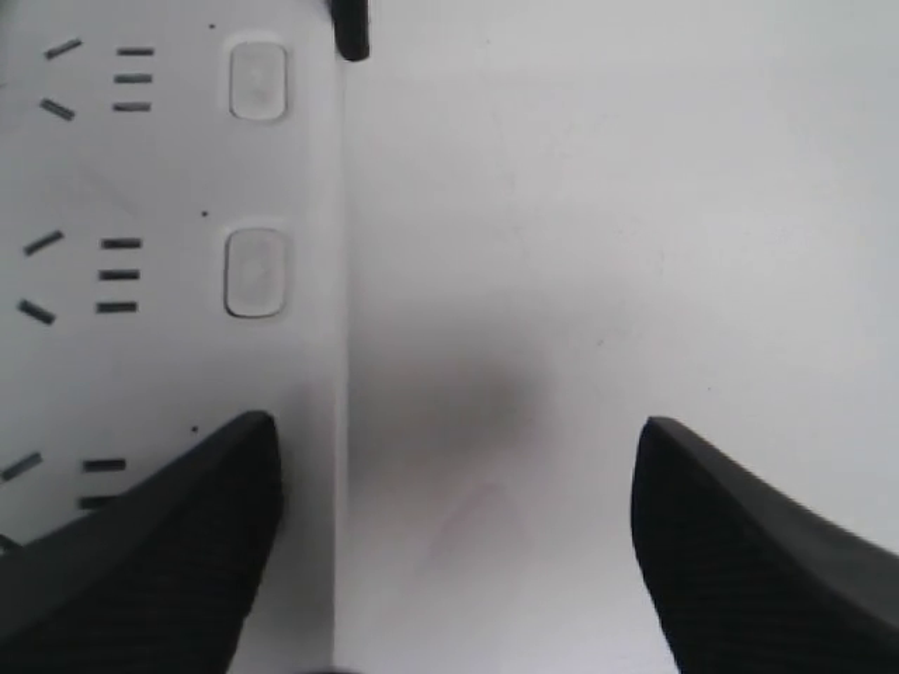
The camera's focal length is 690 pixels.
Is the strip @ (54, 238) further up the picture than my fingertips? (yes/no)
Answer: yes
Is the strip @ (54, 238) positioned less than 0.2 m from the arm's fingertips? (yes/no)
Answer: yes
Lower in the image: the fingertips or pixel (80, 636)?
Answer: pixel (80, 636)
